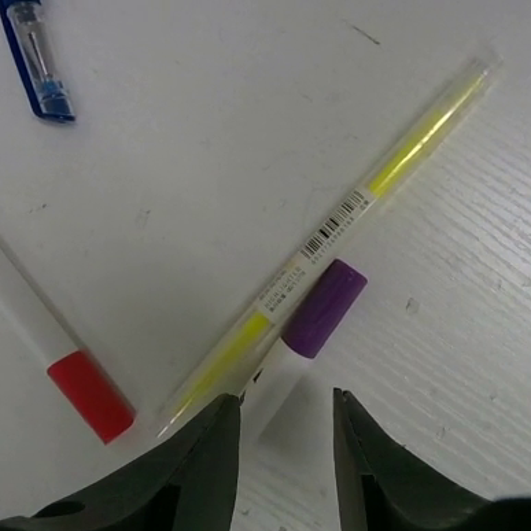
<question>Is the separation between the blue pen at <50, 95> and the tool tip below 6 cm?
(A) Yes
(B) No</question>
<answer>(B)</answer>
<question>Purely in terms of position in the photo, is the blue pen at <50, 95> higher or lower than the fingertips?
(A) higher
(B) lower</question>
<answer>(A)</answer>
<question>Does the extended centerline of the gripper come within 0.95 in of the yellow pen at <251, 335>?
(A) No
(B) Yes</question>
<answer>(B)</answer>
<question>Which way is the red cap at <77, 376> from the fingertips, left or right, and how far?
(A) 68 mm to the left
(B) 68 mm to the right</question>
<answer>(A)</answer>
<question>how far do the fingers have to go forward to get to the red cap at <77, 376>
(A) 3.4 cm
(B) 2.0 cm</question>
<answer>(B)</answer>
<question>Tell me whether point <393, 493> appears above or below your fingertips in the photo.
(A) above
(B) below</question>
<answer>(B)</answer>
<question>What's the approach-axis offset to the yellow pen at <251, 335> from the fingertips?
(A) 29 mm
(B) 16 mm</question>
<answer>(A)</answer>
